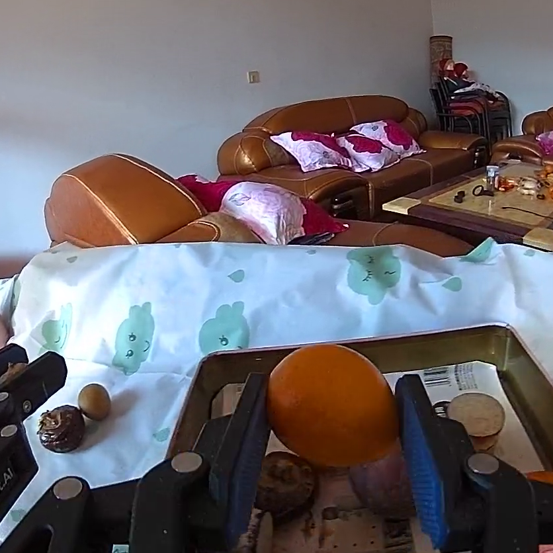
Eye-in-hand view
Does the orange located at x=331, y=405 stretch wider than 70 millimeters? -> no
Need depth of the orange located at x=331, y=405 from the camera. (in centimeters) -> approximately 10.0 centimeters
